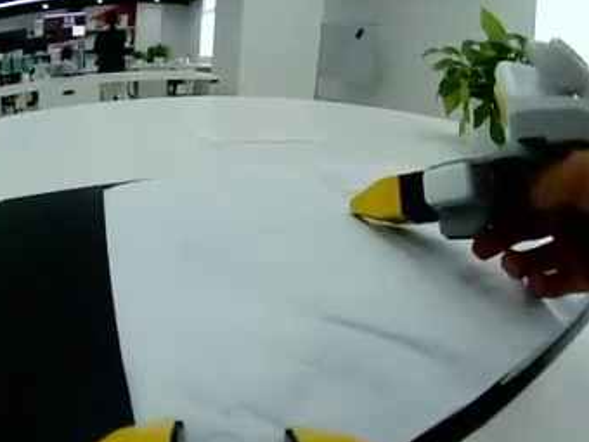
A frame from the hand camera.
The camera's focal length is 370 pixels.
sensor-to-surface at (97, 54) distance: 365.7 centimeters.
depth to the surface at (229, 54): 273.8 centimeters.
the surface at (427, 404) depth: 13.1 centimeters.
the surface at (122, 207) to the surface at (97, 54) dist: 452.8 centimeters.
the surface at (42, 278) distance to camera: 17.5 centimeters.
